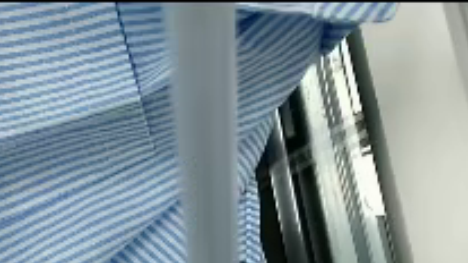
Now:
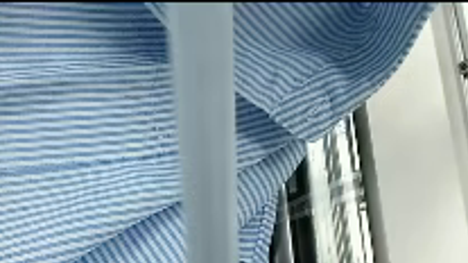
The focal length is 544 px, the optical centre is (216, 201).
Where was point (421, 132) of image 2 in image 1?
[425, 63]
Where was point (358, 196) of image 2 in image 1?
[362, 139]
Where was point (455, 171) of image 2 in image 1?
[465, 102]
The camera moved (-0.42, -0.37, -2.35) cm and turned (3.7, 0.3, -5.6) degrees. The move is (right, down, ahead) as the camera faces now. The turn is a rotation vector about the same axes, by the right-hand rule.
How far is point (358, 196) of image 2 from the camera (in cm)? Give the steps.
In image 1: (362, 139)
Lens distortion: small
With the camera's turn undone = (362, 139) rotated by (-3.7, -0.3, 5.6) degrees = (362, 189)
Shift in y = 189 − 196 = -7 px, too small to triangulate
Estimated depth ≈ 33.3 cm
